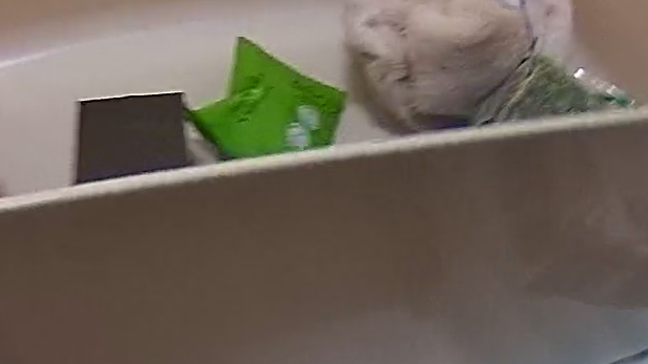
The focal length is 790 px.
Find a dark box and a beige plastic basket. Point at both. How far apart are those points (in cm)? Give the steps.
Dark box: pixel (130, 133), depth ~ 21.2 cm
Beige plastic basket: pixel (178, 330), depth ~ 11.5 cm
Offset across the image ~ 5.7 cm
Depth offset = 21.2 - 11.5 = 9.7 cm
Straight-line distance = sqrt(offset across the image**2 + depth offset**2) = sqrt(5.7**2 + 9.7**2) = 11.3 cm
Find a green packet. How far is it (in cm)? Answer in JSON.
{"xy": [270, 102], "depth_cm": 24.4}
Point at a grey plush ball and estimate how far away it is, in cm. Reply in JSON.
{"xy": [448, 17], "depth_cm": 21.7}
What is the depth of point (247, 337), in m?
0.123
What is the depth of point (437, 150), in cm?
9.5
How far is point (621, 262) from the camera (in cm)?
14.5
